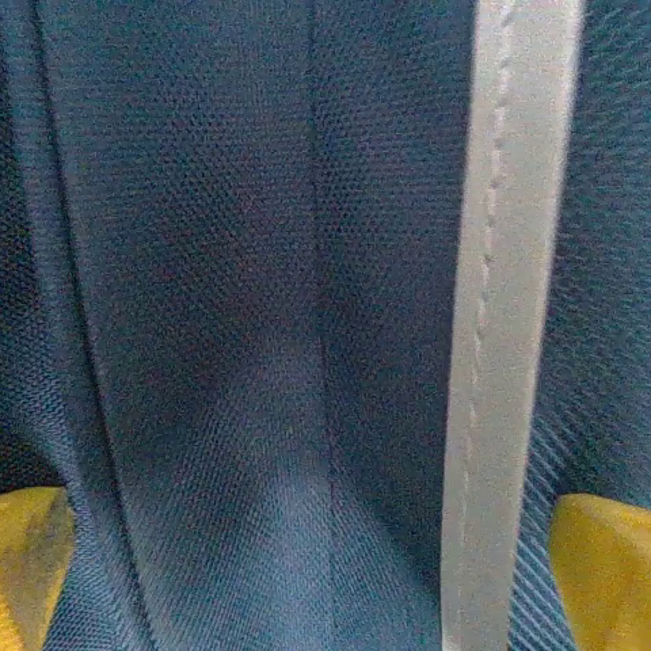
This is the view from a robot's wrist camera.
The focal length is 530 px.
To center the gripper on the light grey strip, go left or right?
right
As the gripper's camera sees it, which way, up or down, to aim at the light grey strip?
up
